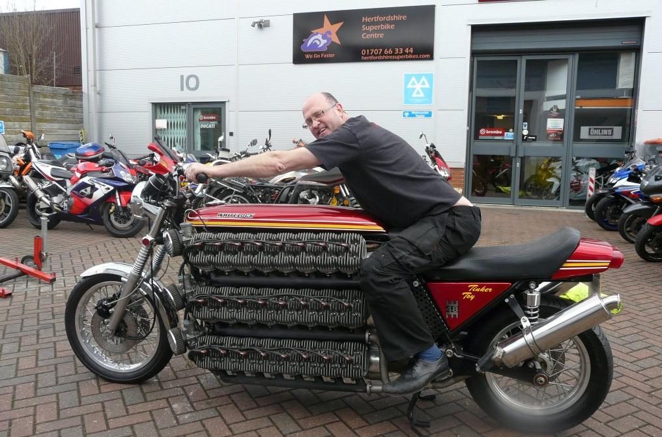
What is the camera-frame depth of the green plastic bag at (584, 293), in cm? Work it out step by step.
Opposite edges: (564, 292), (621, 310)
Real span across the line of sight ≈ 36.1 cm
Apparent span = √((621 − 564)² + (310 − 292)²) = 60 px
Focal length ≈ 580 px
Depth = focal length × real span ÷ apparent span = 580 × 36.1 ÷ 60 = 349.0 cm
